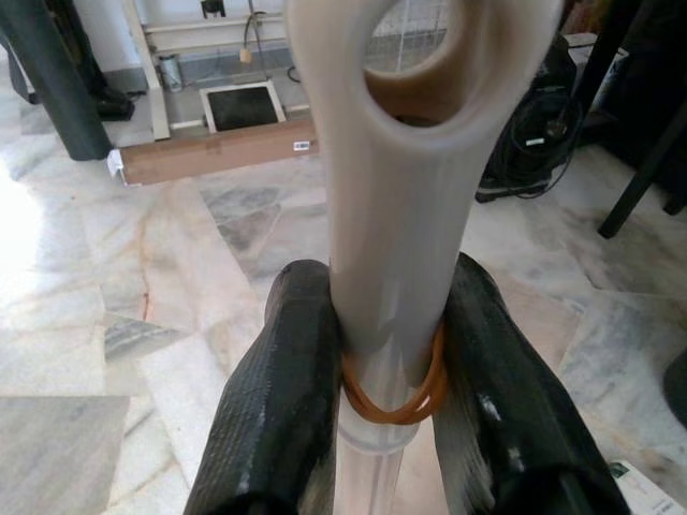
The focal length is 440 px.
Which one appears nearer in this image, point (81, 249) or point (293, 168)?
point (81, 249)

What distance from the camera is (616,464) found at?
2.573 ft

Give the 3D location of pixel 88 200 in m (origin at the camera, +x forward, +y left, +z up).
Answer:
(1.221, 0.719, 0.157)

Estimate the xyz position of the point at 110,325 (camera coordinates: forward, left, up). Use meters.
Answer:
(0.956, 0.516, -0.151)

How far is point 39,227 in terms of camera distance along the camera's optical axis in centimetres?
114.3

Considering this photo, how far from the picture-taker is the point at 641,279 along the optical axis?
1.090 metres

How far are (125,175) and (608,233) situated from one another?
52.66 inches

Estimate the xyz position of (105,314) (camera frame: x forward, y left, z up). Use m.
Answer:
(0.972, 0.534, -0.130)

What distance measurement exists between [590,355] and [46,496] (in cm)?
106.5

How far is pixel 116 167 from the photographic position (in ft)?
4.011

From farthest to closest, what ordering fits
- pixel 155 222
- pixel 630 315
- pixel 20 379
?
pixel 155 222 → pixel 630 315 → pixel 20 379

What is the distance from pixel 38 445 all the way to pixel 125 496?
7.80 inches

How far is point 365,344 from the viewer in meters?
0.075

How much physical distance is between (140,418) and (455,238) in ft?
3.000

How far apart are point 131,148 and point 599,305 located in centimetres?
128.4

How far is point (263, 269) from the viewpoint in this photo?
3.527ft

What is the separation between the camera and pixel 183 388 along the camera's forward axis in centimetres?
86.8

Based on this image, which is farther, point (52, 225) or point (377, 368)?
point (52, 225)

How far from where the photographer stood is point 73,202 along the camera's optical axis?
1.213 m

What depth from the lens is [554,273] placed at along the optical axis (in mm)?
1091

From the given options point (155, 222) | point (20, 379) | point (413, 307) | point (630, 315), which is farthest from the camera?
point (155, 222)

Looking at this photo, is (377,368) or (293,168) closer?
(377,368)
